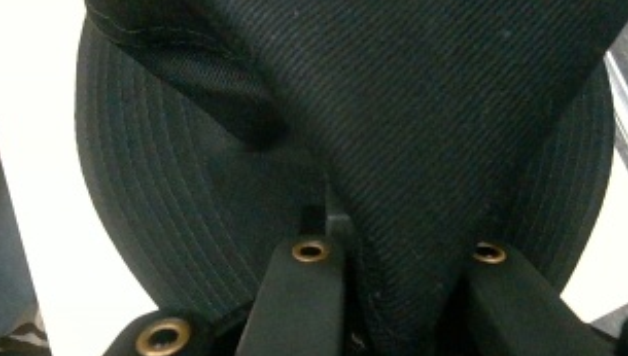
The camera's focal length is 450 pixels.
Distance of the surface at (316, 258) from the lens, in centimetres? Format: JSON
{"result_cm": 7.9}
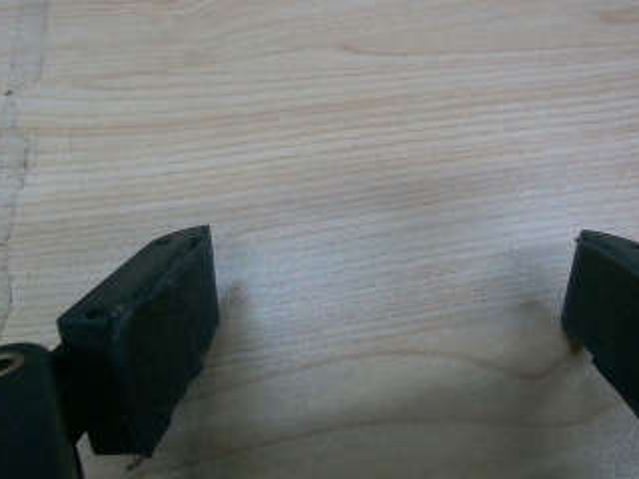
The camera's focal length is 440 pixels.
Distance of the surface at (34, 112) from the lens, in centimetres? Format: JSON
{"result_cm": 16.2}
